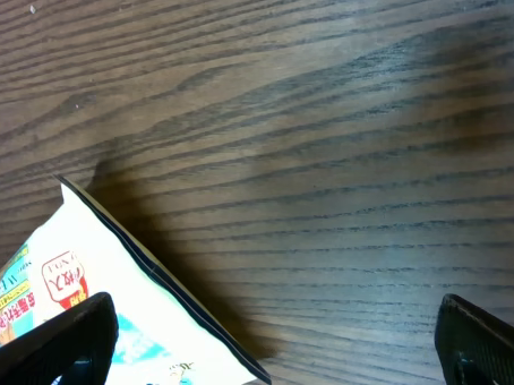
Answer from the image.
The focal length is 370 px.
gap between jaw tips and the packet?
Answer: 12.6 cm
